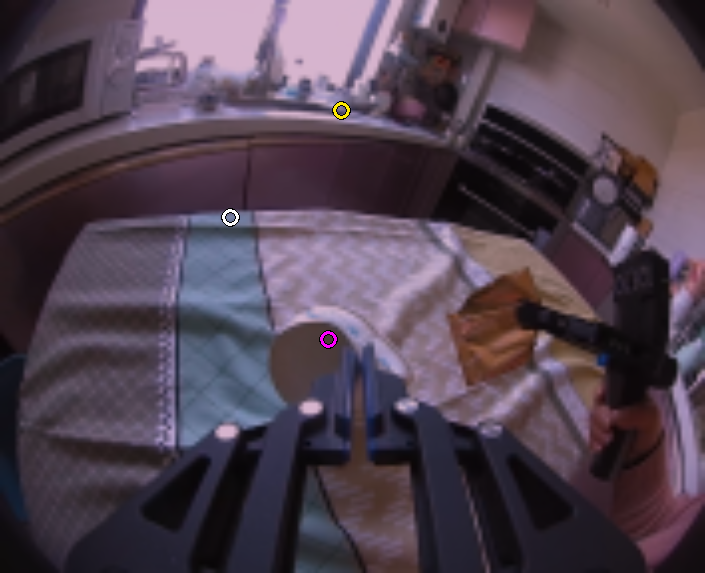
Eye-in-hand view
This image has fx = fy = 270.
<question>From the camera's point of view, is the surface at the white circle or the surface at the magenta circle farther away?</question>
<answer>The surface at the white circle.</answer>
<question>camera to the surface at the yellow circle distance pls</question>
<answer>108.0 cm.</answer>
